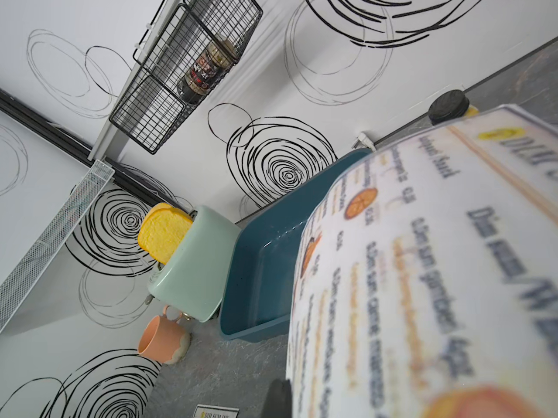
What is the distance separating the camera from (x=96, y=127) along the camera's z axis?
837 millimetres

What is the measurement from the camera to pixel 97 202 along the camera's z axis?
2.906ft

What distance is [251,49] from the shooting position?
585mm

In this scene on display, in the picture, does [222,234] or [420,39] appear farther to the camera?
[222,234]

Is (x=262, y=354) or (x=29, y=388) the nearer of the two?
(x=262, y=354)

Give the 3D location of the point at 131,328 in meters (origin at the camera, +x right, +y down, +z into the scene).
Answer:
(-0.415, 0.318, 0.831)

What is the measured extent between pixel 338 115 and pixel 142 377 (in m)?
0.821

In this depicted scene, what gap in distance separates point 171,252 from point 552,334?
688 mm

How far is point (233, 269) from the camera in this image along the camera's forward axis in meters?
0.606

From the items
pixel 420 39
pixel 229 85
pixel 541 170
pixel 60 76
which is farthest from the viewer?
pixel 60 76

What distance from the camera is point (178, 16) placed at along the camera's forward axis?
1.737 feet

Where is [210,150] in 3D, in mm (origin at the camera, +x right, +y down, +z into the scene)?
(-185, -146, 812)

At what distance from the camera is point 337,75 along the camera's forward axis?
57.6 centimetres

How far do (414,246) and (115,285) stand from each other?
0.936 m

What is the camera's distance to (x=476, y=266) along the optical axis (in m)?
0.060

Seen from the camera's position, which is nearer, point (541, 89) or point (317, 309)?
point (317, 309)

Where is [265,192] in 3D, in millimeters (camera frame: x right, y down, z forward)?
(-37, -43, 869)

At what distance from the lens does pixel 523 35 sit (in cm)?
44.7

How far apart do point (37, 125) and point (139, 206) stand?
318mm

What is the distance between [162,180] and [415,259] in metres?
0.988

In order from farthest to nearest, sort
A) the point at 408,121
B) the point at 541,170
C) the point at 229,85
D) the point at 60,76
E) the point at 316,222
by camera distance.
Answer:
the point at 60,76, the point at 229,85, the point at 408,121, the point at 316,222, the point at 541,170

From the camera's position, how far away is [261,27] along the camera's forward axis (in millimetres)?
552

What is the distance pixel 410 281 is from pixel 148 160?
952mm
